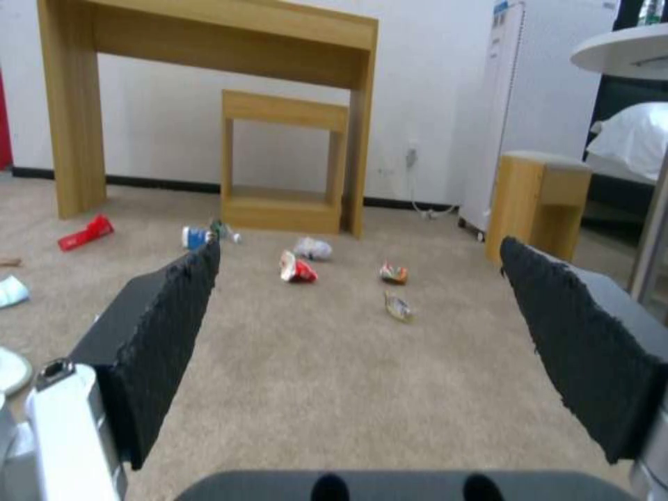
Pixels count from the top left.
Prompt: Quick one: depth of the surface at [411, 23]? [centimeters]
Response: 211.0 cm

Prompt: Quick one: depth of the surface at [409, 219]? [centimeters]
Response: 213.0 cm

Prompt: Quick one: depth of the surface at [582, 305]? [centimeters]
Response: 8.6 cm

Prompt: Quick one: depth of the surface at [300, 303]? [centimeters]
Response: 105.3 cm

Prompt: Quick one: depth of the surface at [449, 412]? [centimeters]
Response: 72.6 cm

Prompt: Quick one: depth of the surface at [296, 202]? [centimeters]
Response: 174.2 cm

